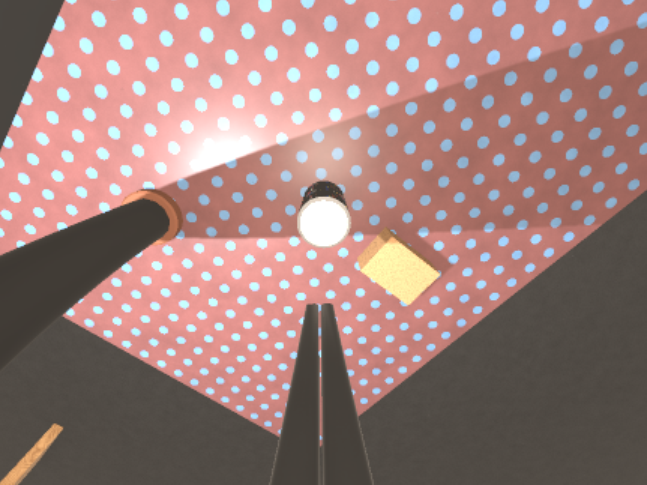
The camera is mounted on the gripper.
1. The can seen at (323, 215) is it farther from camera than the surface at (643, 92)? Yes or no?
no
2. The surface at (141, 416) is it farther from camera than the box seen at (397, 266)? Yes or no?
yes
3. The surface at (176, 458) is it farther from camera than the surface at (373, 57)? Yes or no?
yes
